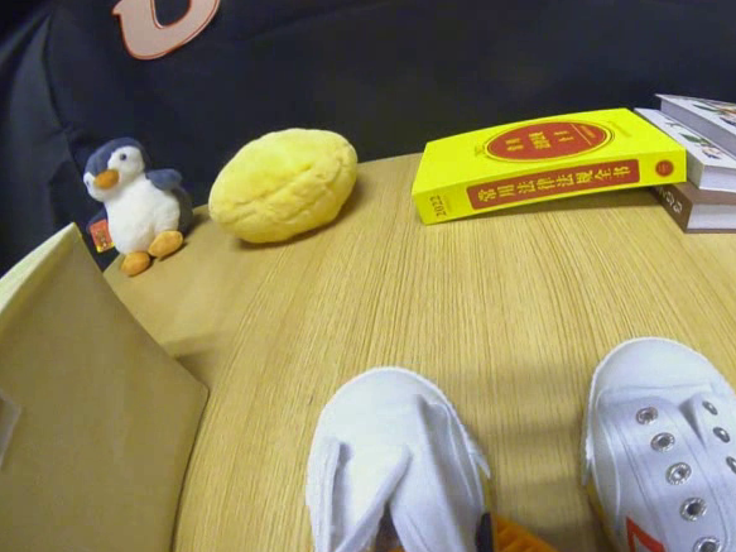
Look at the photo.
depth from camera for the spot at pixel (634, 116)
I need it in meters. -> Its depth is about 0.379 m.
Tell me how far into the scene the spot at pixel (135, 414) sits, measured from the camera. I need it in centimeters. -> Close to 21.7 cm.
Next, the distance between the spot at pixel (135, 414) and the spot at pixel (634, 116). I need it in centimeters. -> About 56.5 cm apart.
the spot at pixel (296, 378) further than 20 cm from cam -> yes
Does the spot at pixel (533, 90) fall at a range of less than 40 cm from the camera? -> no
